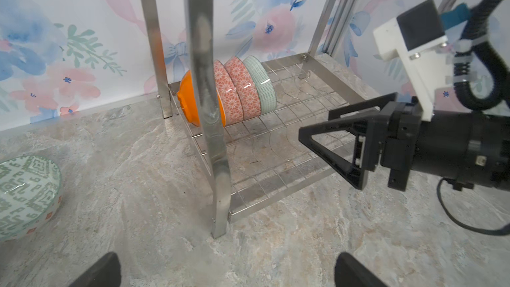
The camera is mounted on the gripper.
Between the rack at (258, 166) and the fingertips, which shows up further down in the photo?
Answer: the fingertips
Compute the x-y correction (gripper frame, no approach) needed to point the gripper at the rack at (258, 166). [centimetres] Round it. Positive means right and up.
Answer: [+6, -15]
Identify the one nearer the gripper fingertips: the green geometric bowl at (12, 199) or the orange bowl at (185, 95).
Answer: orange bowl
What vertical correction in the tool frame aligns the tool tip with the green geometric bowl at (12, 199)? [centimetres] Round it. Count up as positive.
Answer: -14
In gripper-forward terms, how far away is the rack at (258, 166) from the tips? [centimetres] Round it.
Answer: 30
